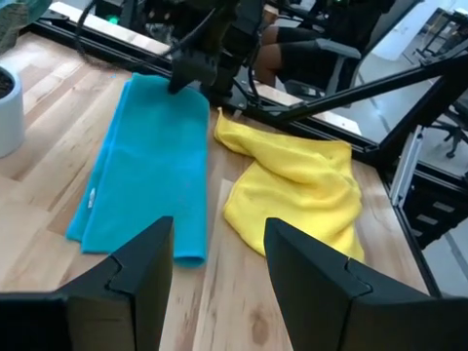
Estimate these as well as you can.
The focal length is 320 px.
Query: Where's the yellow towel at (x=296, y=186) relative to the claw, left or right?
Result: Easy: right.
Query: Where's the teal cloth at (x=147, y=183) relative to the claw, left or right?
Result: Easy: left.
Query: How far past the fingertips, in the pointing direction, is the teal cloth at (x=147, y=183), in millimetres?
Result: About 262 millimetres along the axis.
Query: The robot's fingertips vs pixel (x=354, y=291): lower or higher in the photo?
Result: The robot's fingertips are higher in the photo.
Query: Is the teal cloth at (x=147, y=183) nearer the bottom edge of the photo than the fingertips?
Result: No.
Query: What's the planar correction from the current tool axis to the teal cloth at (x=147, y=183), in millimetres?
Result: Move 70 millimetres left and 82 millimetres down.
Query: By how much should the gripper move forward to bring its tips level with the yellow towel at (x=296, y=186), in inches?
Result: About 14.1 inches along the axis.
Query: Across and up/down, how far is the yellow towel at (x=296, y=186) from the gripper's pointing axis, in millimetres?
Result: Go 144 millimetres right and 123 millimetres down.
